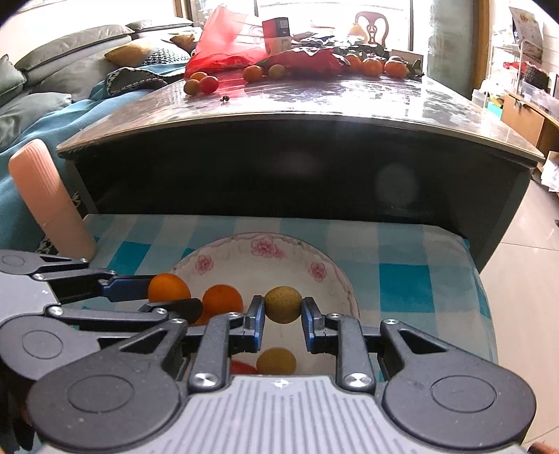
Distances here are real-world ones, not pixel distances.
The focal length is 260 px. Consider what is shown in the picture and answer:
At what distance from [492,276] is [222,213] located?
72.2 cm

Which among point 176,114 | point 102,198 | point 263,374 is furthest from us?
point 102,198

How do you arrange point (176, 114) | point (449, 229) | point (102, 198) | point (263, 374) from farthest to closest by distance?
point (102, 198)
point (449, 229)
point (176, 114)
point (263, 374)

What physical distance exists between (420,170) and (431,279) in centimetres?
11.0

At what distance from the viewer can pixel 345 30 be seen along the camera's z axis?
1.15 metres

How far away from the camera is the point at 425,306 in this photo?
0.699 feet

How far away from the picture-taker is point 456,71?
5.499 ft

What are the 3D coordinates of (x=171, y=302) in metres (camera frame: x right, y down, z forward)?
(-0.067, 0.037, 0.147)

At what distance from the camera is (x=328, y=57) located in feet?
1.04

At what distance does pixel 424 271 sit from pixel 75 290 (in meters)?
0.30

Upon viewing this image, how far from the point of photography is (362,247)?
0.27m

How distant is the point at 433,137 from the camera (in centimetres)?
18.5

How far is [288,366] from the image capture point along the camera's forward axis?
17.1cm

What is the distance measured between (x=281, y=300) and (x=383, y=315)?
12.8 centimetres

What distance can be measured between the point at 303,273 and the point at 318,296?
0.03m

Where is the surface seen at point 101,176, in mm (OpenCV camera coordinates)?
(-261, -97, 305)

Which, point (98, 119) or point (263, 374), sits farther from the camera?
point (98, 119)

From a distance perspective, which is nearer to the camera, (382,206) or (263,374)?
(263,374)

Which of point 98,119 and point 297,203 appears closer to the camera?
point 297,203

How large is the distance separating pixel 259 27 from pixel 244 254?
21.89 inches

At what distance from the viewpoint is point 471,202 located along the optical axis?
0.761ft

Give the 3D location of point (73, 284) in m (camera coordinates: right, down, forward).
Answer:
(-0.130, 0.026, 0.123)

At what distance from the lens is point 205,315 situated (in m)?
0.20
